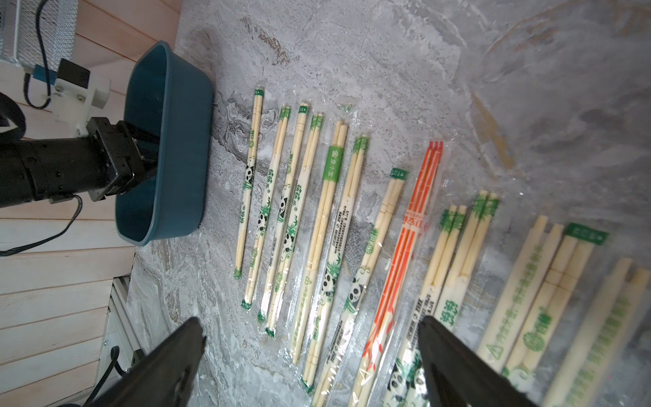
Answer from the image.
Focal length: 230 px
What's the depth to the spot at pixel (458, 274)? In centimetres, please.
The depth is 14 cm.
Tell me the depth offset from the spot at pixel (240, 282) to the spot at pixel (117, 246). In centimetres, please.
27 cm more distance.
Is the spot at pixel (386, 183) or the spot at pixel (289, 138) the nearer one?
The spot at pixel (386, 183) is in front.
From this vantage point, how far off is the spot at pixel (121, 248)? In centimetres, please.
Its depth is about 54 cm.
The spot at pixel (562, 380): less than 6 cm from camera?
No.
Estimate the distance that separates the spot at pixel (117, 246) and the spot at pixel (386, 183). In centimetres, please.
Looks like 63 cm.
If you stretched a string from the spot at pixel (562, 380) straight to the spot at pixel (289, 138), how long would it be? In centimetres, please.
That's roughly 24 cm.
